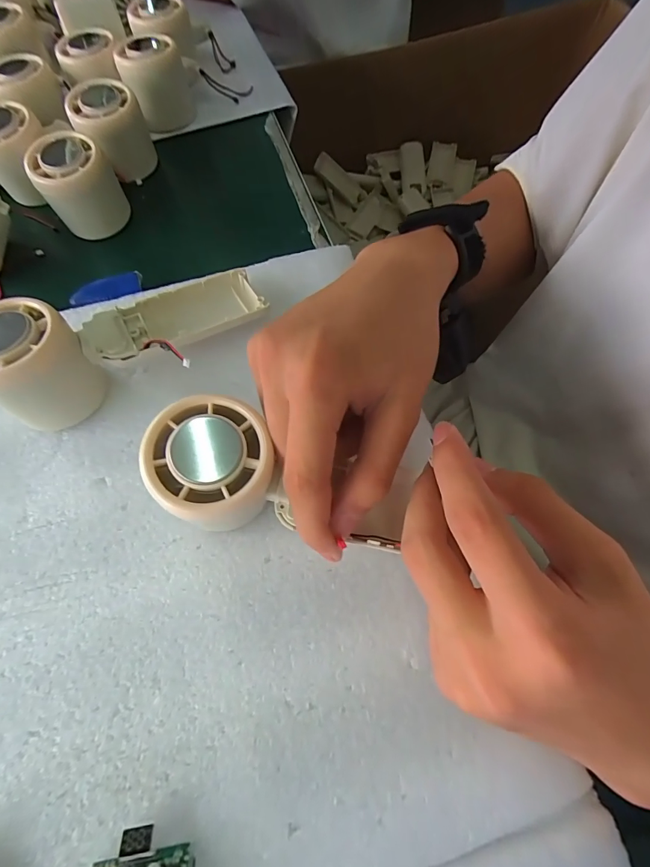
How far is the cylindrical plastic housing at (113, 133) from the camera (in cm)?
35.2
